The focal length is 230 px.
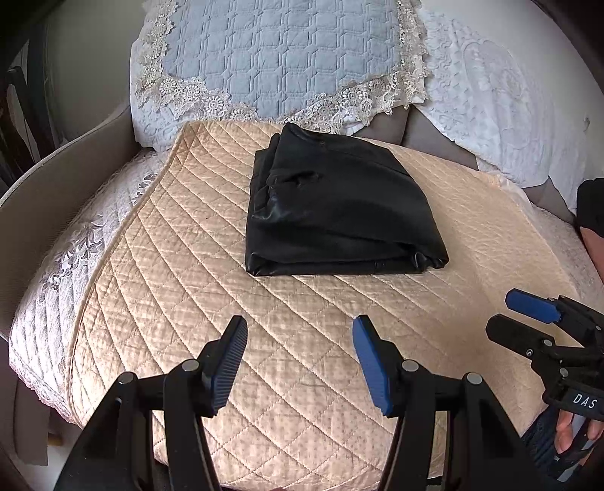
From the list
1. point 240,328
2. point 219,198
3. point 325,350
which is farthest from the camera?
point 219,198

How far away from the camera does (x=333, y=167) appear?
23.3 centimetres

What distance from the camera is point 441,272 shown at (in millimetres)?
229

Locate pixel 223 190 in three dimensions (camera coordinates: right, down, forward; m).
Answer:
(-0.106, -0.095, 0.305)

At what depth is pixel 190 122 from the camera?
365 mm

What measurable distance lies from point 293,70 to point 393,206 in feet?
1.222

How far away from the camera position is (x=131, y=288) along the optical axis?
181 millimetres

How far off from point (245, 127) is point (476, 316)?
0.490m

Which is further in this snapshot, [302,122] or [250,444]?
[302,122]

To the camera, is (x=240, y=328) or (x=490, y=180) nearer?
(x=240, y=328)

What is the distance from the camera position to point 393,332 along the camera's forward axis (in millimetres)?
180

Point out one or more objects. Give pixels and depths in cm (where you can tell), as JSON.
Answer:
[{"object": "white lace throw", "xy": [498, 113]}, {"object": "black leather-like garment", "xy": [335, 204], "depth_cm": 20.2}]

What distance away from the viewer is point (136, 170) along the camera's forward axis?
36.5 centimetres

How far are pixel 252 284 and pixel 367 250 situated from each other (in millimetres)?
109

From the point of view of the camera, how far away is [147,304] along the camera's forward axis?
0.174m

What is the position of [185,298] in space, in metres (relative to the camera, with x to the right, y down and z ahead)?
(-0.099, 0.035, 0.185)

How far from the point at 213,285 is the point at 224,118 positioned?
396 millimetres

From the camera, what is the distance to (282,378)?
0.150 metres
